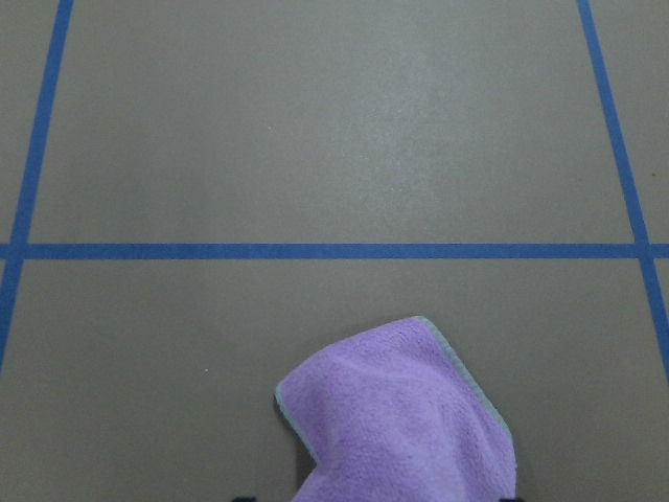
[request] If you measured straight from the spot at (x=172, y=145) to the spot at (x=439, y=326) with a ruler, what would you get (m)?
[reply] 0.206 meters
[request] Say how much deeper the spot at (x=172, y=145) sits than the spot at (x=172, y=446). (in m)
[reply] 0.059 meters
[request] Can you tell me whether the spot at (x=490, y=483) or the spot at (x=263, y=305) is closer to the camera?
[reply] the spot at (x=490, y=483)
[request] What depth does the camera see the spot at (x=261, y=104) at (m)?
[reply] 0.333 meters
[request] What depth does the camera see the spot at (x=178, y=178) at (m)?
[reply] 0.311 meters
